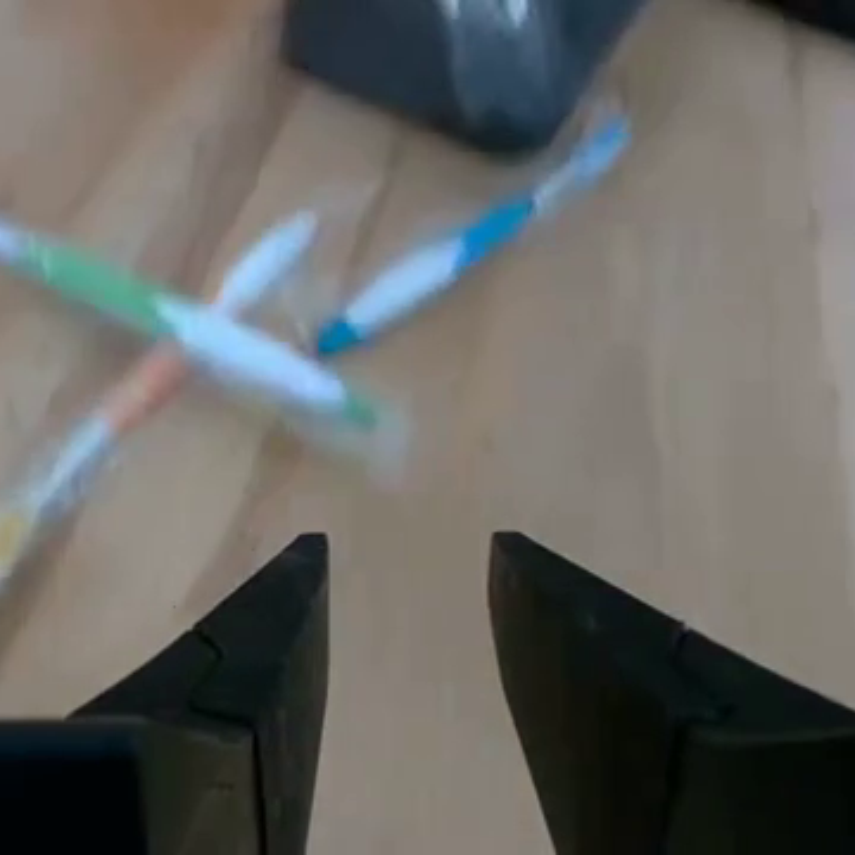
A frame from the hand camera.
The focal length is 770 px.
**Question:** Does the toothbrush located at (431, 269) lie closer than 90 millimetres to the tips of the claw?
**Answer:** no

